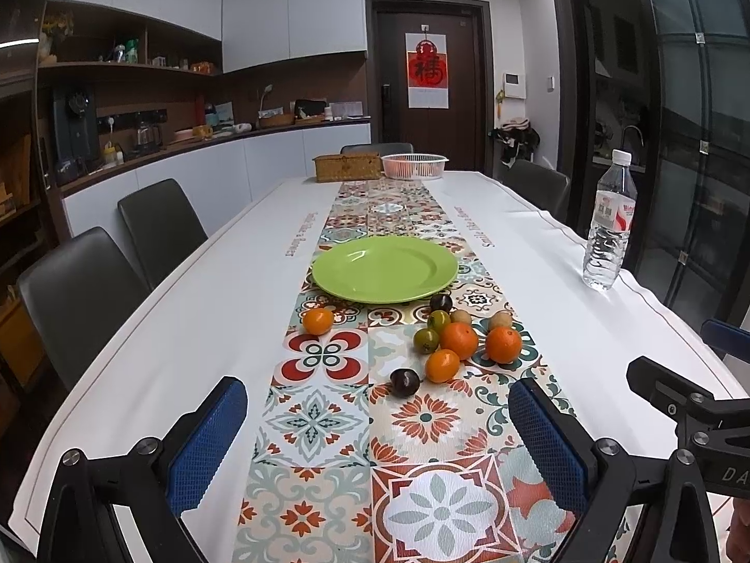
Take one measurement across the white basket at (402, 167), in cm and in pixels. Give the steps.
Actual span ~ 23.9 cm
Opposite edges: (383, 166), (444, 166)
Span in pixels = 444 - 383 = 61 px
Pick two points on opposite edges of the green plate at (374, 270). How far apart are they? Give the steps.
Actual span ~ 21.9 cm
Opposite edges: (312, 269), (456, 269)
Span in pixels = 456 - 312 = 144 px
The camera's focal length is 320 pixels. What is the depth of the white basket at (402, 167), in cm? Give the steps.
Distance from the camera = focal length * actual span / span in pixels = 320 * 23.9 / 61 = 125.4 cm
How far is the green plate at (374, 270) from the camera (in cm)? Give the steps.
Distance from the camera = focal length * actual span / span in pixels = 320 * 21.9 / 144 = 48.7 cm
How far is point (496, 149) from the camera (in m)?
2.277
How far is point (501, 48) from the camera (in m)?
1.863
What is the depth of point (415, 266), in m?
0.508
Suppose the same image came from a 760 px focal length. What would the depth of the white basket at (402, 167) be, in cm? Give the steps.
Distance from the camera = focal length * actual span / span in pixels = 760 * 23.9 / 61 = 297.8 cm
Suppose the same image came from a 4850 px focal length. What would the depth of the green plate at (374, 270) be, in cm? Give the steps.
Distance from the camera = focal length * actual span / span in pixels = 4850 * 21.9 / 144 = 737.6 cm
